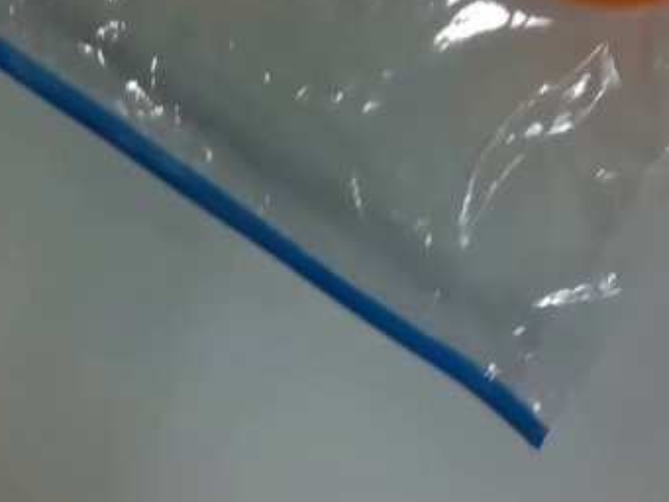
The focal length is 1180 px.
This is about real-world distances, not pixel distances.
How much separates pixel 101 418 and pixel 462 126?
0.164 meters

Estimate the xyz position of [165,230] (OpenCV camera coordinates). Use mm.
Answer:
(-60, -7, 417)

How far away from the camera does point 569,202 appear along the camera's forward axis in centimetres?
38.4

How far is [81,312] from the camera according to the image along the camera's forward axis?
0.426m

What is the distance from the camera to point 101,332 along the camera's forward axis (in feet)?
1.391

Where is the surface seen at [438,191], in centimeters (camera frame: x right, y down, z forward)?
(3.5, -2.0, 39.7)

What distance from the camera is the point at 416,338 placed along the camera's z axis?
1.296 ft

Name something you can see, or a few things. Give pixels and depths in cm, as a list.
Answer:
- bag (281, 83): 41.0 cm

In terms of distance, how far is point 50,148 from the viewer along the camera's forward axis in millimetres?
430

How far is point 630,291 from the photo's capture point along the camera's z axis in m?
0.375

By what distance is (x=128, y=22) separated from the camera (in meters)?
0.426

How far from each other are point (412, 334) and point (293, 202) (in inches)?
2.38

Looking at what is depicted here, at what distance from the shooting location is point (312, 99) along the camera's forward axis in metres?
0.408

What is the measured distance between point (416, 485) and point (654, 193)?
118 millimetres

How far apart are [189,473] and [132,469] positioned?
2.2 centimetres
